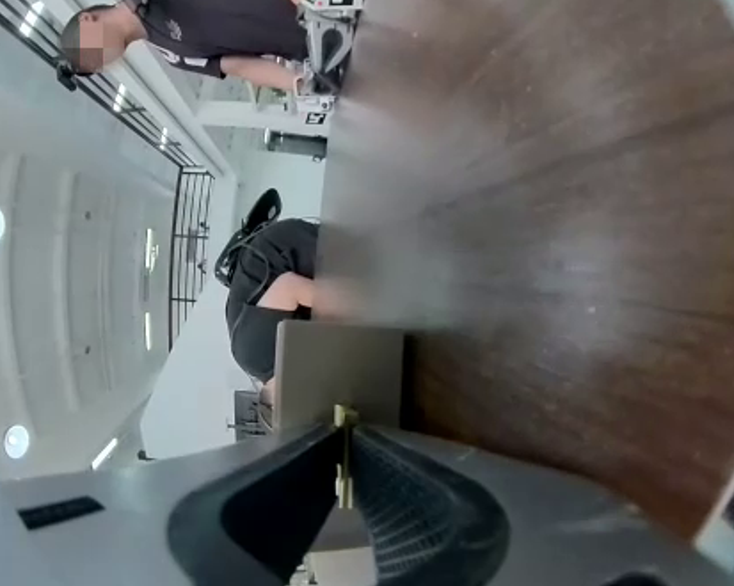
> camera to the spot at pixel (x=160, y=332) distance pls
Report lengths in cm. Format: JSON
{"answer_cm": 620.0}
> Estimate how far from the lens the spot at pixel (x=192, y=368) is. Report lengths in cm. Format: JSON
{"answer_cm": 372.2}
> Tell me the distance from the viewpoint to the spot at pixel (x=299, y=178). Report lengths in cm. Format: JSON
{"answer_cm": 595.6}
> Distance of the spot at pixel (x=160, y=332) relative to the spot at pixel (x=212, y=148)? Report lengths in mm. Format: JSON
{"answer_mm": 5418}
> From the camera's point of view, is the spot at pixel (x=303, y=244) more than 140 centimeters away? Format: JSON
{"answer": false}
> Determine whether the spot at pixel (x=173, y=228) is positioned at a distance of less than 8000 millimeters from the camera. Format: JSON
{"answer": true}
